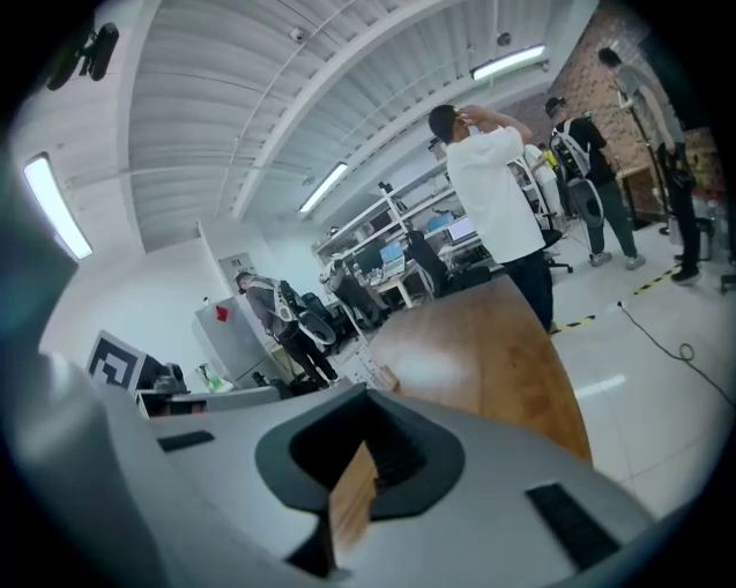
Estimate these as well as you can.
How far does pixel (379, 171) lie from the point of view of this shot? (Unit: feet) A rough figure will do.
~10 feet

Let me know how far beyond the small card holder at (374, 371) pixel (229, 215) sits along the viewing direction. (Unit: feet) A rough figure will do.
~6 feet

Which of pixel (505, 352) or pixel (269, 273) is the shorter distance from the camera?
pixel (505, 352)

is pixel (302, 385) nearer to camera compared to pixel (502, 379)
no

